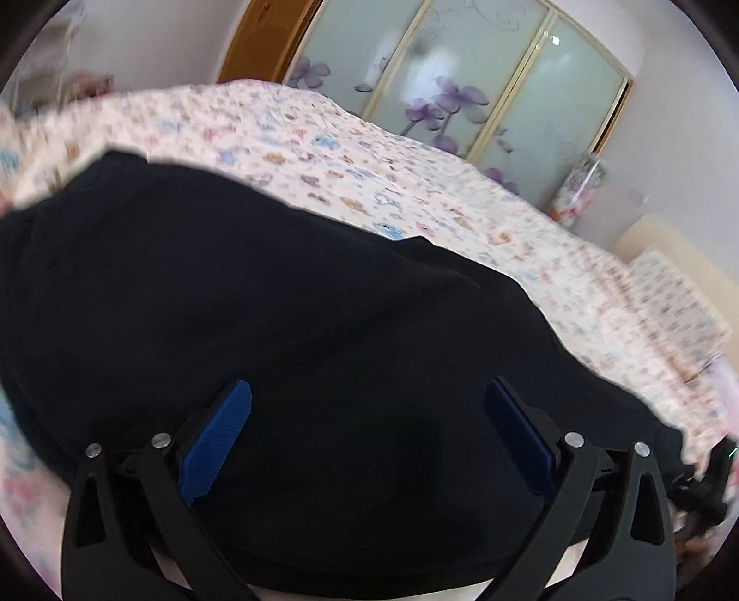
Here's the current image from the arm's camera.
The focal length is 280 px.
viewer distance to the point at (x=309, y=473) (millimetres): 96
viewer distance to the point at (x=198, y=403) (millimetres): 91
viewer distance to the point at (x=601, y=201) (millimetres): 1432
